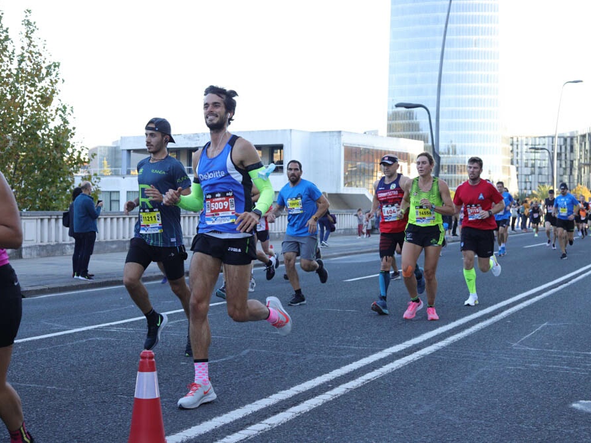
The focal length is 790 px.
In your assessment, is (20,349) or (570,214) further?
(570,214)

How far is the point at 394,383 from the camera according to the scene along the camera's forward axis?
224 inches

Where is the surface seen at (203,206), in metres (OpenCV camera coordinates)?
(-0.66, -0.11, 5.70)

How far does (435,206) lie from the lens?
910cm

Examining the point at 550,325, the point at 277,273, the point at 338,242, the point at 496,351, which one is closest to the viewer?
the point at 496,351

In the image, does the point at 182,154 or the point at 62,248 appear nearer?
the point at 62,248

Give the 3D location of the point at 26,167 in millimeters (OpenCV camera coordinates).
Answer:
(-8059, -1616, 23876)

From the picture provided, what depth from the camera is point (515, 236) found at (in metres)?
40.7

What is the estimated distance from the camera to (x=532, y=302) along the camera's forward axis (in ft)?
35.1

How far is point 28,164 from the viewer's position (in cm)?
2381

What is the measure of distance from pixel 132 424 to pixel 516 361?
3836 millimetres

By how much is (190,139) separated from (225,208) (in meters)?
72.8

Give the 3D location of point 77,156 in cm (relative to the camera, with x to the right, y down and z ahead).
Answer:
(-670, -200, 2441)

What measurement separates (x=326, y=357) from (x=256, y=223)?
1.90 metres

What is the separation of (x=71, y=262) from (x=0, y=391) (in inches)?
597

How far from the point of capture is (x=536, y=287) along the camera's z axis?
1273 cm

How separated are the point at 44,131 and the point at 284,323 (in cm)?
1954

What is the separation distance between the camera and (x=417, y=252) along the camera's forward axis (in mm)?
9092

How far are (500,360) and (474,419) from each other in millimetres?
1930

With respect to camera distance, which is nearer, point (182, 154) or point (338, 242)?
point (338, 242)

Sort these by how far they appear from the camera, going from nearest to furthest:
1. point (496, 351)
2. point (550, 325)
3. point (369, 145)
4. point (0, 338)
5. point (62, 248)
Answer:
point (0, 338)
point (496, 351)
point (550, 325)
point (62, 248)
point (369, 145)

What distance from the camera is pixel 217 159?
539 centimetres

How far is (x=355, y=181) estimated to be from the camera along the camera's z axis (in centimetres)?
7697
